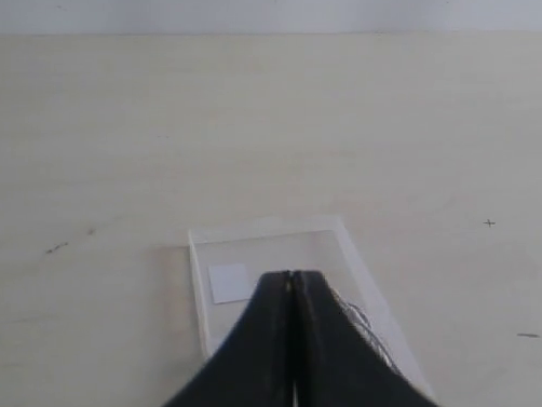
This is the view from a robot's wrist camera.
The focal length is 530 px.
Question: Judge whether the surface at [146, 136] lies more than 30 centimetres away from the camera. Reply YES or NO.
Answer: YES

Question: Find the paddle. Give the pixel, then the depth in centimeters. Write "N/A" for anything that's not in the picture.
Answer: N/A

